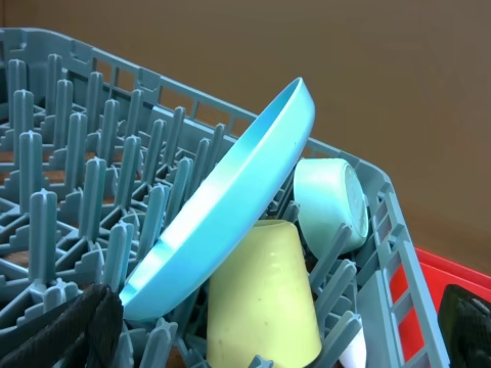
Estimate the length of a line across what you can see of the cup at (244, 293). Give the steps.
Actual size ≈ 6.8 cm
Edge pixels: (208, 293), (311, 293)
Size in pixels = 311 - 208 = 103 px
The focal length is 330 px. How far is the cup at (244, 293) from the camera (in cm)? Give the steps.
Distance from the camera = focal length × actual size / size in pixels = 330 × 6.8 / 103 = 21.8 cm
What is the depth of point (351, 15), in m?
0.518
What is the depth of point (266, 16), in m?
0.534
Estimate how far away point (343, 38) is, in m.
0.534
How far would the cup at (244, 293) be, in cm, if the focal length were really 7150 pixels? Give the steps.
Distance from the camera = focal length × actual size / size in pixels = 7150 × 6.8 / 103 = 472.0 cm
